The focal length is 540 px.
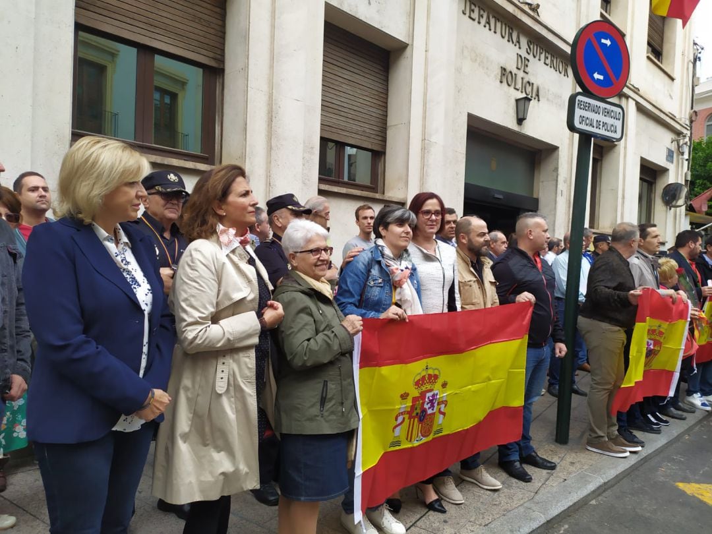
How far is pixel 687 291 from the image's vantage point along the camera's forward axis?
20.8ft

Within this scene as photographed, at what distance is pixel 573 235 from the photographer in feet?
16.3

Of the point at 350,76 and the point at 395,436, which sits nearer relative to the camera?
the point at 395,436

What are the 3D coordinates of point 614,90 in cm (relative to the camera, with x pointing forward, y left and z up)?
(490, -234, 160)

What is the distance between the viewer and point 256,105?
6230 millimetres

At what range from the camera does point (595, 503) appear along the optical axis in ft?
13.0

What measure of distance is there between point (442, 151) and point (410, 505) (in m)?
6.33

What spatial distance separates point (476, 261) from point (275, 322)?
87.0 inches

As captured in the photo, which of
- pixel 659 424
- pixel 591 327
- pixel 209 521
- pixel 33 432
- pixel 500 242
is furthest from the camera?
pixel 500 242

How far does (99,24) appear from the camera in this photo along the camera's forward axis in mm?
5145

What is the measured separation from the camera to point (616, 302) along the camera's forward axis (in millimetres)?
4625

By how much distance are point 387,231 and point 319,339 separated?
45.0 inches

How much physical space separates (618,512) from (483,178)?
7.84m

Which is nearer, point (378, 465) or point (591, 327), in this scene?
point (378, 465)

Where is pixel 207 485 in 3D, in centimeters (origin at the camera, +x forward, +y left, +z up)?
(226, 62, -91)

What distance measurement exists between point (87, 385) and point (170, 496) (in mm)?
704

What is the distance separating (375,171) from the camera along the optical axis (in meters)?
8.52

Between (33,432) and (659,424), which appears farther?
(659,424)

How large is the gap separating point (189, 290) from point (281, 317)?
41 cm

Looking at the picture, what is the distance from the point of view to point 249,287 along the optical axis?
239cm

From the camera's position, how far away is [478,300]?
4047mm

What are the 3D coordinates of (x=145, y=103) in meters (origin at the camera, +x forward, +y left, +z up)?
(5.70, 2.22, 1.73)

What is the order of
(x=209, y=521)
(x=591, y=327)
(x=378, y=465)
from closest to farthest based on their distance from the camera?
(x=209, y=521) < (x=378, y=465) < (x=591, y=327)
